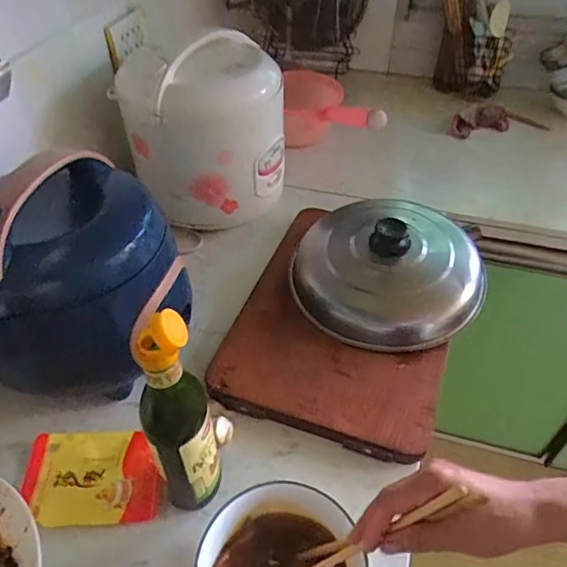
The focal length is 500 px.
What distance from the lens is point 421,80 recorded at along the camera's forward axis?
138.3 centimetres

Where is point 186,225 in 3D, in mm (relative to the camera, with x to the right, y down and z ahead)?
(-159, -95, 822)

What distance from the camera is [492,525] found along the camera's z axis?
348 mm

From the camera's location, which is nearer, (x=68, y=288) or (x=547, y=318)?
(x=68, y=288)

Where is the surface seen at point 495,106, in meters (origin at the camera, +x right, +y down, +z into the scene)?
(0.503, -0.419, 1.184)

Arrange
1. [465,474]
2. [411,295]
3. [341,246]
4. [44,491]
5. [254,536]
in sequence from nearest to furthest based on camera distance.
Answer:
[465,474]
[254,536]
[44,491]
[411,295]
[341,246]

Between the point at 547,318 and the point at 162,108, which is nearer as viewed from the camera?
the point at 162,108

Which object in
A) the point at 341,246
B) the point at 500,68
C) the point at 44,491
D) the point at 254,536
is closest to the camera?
the point at 254,536

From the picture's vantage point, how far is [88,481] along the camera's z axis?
54.9cm

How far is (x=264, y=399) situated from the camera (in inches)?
23.27

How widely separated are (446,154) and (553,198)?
27.9cm

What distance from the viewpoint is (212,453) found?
0.48 meters

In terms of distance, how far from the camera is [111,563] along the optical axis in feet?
1.60

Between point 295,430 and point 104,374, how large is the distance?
0.23 meters

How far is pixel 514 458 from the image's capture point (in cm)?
136.8

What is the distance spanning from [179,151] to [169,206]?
0.358ft

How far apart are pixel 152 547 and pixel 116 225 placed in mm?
341

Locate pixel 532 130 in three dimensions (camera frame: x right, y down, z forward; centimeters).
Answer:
(55.2, -33.8, 110.6)

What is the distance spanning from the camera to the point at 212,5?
1218 millimetres

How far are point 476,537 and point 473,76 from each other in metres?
1.24

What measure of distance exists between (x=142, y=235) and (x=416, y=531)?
0.40m

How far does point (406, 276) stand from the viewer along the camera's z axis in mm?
666

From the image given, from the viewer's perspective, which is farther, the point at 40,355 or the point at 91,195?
the point at 91,195
